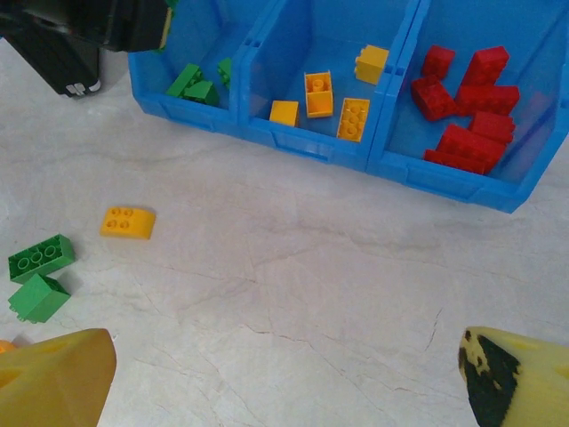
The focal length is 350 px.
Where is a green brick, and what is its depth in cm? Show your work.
Location: (50, 255)
Edge pixels: (33, 246), (46, 274)
Apparent size = √((46 − 33)² + (274 − 246)²) = 31 px
Real size ≈ 3.7 cm
Distance = focal length × real size ÷ apparent size = 350 × 3.7 ÷ 31 = 41.8 cm
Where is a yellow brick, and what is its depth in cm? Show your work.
Location: (133, 222)
Edge pixels: (103, 220), (153, 224)
Apparent size = √((153 − 103)² + (224 − 220)²) = 50 px
Real size ≈ 5.7 cm
Distance = focal length × real size ÷ apparent size = 350 × 5.7 ÷ 50 = 39.9 cm
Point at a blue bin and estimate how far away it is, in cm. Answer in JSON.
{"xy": [530, 27], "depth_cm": 38.8}
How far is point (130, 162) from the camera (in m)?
0.47
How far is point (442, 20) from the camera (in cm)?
41.9
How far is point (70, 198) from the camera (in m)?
0.45
